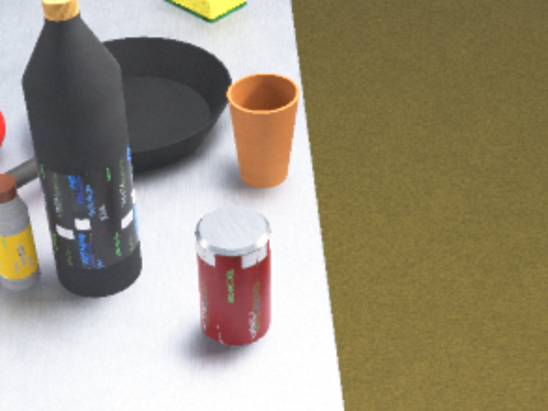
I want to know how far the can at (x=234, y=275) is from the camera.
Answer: 94.1 cm.
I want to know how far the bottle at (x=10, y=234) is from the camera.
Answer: 101.4 cm.
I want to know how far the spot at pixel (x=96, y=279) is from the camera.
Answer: 103.8 cm.
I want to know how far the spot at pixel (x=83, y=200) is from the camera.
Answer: 97.4 cm.
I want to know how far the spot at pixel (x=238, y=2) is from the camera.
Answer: 147.0 cm.
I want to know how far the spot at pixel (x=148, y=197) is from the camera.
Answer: 117.5 cm.
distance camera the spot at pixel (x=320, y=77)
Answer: 289.0 cm.
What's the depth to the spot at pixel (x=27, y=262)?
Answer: 104.5 cm.
